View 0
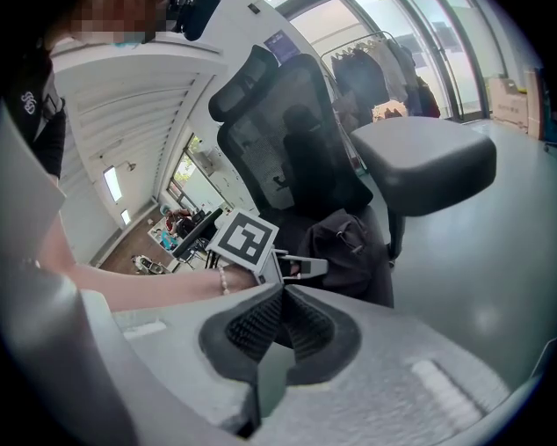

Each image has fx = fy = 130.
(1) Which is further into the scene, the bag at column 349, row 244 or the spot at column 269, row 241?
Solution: the bag at column 349, row 244
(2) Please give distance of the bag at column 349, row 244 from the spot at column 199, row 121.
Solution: about 121.0 inches
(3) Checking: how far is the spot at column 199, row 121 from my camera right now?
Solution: about 76.7 inches
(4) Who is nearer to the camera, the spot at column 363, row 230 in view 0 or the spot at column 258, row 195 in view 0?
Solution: the spot at column 363, row 230 in view 0
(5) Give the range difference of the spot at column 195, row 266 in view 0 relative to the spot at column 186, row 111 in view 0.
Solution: about 61.3 inches
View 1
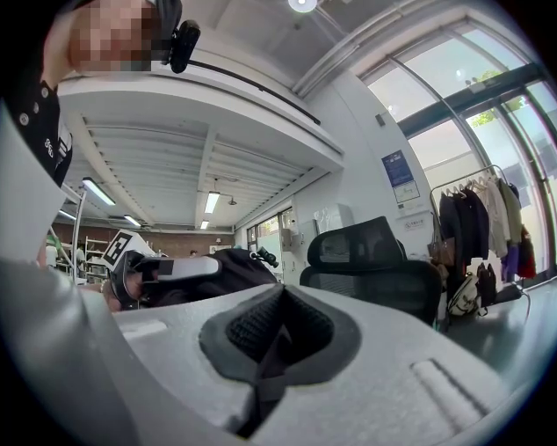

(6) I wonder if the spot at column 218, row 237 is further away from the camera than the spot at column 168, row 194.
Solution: yes
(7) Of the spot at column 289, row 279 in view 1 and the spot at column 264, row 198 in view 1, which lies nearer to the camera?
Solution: the spot at column 289, row 279 in view 1
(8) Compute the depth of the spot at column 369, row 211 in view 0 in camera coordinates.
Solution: about 16.3 inches
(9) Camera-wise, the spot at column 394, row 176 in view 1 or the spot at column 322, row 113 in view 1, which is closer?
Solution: the spot at column 394, row 176 in view 1
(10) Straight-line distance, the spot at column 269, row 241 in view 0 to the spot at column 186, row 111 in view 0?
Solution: about 125.0 inches
